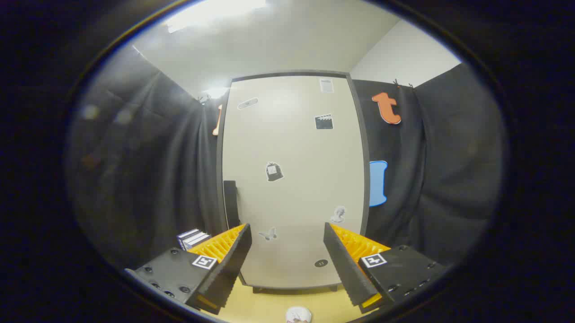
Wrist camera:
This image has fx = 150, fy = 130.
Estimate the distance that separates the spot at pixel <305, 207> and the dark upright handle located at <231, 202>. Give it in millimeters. 174
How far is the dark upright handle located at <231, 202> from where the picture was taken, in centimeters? 31.7
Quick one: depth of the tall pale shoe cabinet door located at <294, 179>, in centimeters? 34.1
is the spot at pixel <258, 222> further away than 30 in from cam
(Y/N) N
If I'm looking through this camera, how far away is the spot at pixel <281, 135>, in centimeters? 34.9
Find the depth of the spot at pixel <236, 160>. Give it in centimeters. 35.2
